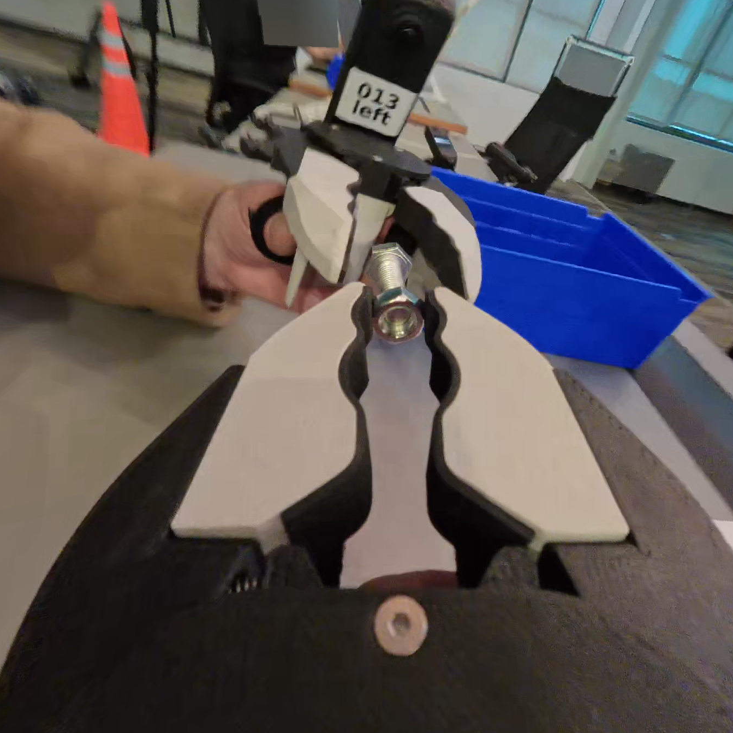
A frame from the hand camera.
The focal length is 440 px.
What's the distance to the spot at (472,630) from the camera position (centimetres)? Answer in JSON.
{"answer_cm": 5.3}

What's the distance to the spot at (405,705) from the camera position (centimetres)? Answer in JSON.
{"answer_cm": 4.8}

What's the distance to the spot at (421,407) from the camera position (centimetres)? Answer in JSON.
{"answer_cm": 33.7}

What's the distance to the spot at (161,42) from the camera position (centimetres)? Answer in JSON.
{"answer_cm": 411.2}

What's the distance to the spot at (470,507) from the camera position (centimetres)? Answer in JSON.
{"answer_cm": 7.1}

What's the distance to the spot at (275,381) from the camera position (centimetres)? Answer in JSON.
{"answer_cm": 9.3}

